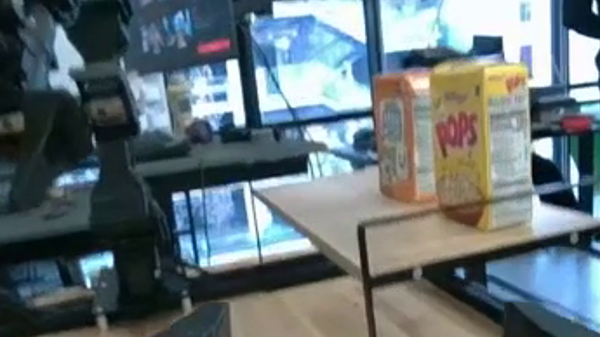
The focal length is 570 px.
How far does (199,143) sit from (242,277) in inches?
27.55

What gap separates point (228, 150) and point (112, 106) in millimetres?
927

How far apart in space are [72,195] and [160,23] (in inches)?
17.65

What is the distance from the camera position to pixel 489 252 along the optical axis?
0.389 m

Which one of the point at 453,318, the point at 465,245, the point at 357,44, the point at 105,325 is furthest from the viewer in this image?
the point at 357,44

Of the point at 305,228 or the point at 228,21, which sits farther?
the point at 228,21

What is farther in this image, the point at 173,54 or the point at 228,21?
the point at 173,54

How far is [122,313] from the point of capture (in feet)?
2.379

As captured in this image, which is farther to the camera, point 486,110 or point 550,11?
point 550,11

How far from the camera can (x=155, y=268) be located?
0.757 metres

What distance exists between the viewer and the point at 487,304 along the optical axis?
0.624 meters

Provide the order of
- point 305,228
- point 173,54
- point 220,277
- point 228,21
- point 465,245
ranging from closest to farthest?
point 465,245 < point 305,228 < point 220,277 < point 228,21 < point 173,54

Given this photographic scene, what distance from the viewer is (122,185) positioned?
2.373ft

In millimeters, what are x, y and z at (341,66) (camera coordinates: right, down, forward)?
(279, -662, 3815)

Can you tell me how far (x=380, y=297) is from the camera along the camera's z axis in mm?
713

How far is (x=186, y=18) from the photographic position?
1284mm

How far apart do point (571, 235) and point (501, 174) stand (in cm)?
6.8

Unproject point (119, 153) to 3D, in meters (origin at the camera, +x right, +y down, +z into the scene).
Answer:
(-0.228, -0.017, 0.729)

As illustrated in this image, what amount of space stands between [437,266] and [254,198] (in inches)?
15.60

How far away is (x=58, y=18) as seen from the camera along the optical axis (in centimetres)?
50.2

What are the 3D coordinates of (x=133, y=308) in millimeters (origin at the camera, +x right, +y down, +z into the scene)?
(-217, 182, 729)

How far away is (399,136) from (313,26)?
334.9cm

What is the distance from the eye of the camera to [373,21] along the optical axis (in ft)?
12.739
